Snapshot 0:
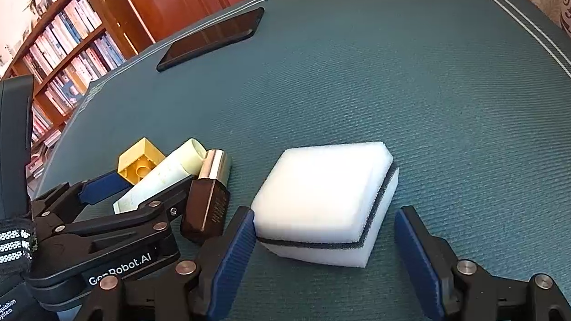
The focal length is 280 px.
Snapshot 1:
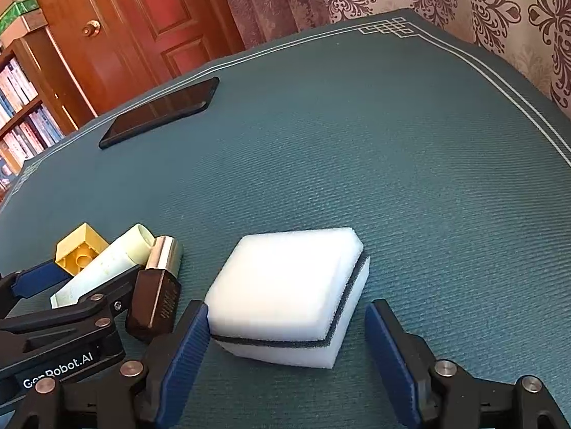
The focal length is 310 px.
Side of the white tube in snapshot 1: left.
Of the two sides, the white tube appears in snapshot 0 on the left.
